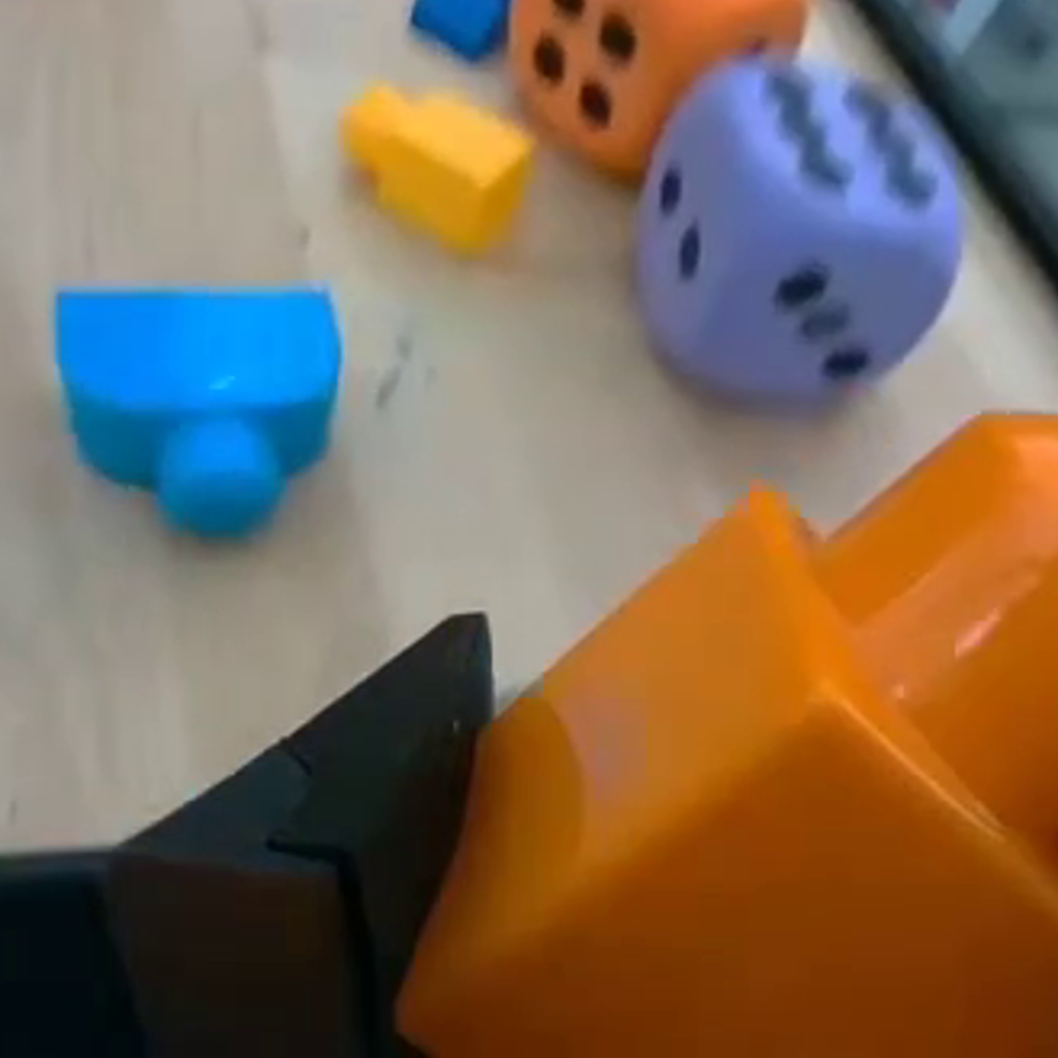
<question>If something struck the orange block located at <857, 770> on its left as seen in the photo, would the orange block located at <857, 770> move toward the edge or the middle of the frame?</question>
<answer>the edge</answer>
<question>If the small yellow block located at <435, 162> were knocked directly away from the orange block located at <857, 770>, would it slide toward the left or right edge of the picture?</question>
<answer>left</answer>
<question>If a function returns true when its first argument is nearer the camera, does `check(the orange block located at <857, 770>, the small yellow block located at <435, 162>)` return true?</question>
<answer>yes</answer>
